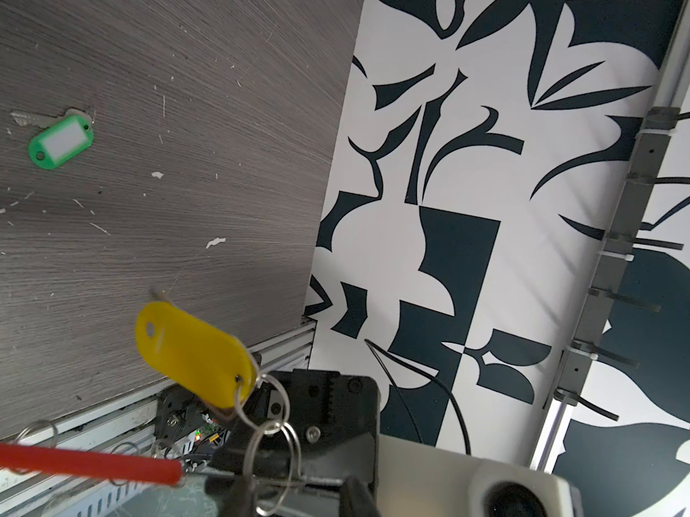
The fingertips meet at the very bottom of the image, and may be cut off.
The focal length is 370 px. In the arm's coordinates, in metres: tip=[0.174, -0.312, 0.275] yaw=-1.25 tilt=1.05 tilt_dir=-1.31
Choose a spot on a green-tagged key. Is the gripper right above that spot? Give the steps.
Green-tagged key: at (61, 143)
Going straight down, the gripper lands at: (215, 457)
Gap right in the picture ≈ 0.112 m, ignoring height (the point only appears left of the landing spot because of the viewpoint)
Gap up in the picture ≈ 0.047 m
Picture right, in the arm's axes = (cos(yaw), sin(yaw)) = (cos(-1.25), sin(-1.25)) = (0.315, -0.949)
Picture up, in the arm's axes = (-sin(yaw), cos(yaw)) = (0.949, 0.315)
Move = gap right * picture right + gap up * picture up = 0.112 * (0.315, -0.949) + 0.047 * (0.949, 0.315) = (0.080, -0.091) m
New position = tip + move = (0.174, -0.312) + (0.080, -0.091) = (0.254, -0.403) m
Length of the move = sqrt(0.080^2 + (-0.091)^2) = 0.121 m
Lined up (within 0.02 m)? 0.121 >= 0.02, so no
